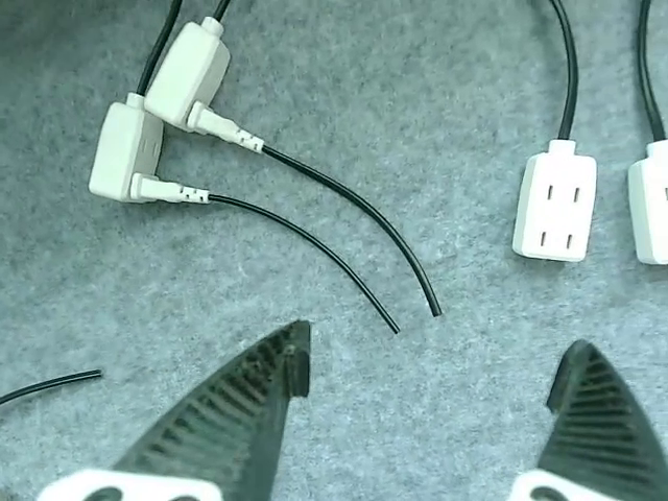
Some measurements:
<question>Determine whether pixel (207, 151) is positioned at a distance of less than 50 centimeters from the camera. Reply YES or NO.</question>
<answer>YES</answer>
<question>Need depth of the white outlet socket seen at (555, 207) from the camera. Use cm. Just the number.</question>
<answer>22.0</answer>
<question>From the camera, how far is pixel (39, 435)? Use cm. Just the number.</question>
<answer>30.2</answer>
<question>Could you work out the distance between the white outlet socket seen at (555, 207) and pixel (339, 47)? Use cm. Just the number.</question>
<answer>13.5</answer>
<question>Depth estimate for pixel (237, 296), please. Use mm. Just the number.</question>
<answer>270</answer>
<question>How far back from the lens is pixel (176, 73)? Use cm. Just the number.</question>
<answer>23.2</answer>
